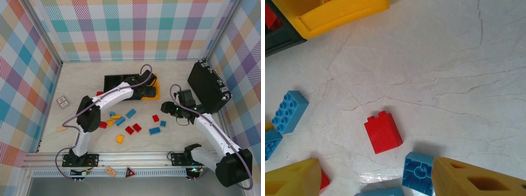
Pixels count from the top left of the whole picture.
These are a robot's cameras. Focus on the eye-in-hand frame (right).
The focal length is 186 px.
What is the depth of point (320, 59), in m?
0.270
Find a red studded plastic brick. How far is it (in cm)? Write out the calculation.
Position in the image: (383, 132)
Edge pixels: (377, 116), (389, 149)
Apparent size = √((389 − 377)² + (149 − 116)²) = 35 px
Physical size ≈ 3.9 cm
Depth = focal length × physical size / apparent size = 186 × 3.9 / 35 = 20.7 cm
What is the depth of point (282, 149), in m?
0.315
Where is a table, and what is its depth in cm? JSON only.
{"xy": [450, 55], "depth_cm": 18.8}
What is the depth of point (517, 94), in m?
0.163
